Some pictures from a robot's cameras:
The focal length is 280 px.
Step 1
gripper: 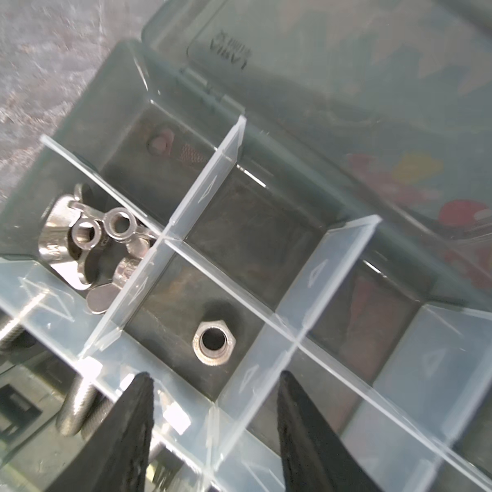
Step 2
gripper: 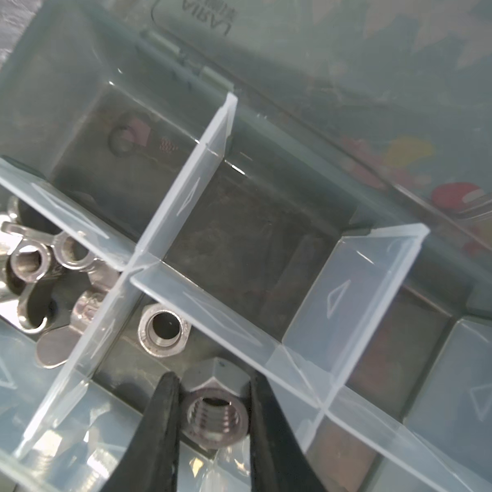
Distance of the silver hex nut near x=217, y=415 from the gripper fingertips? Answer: 0.7 centimeters
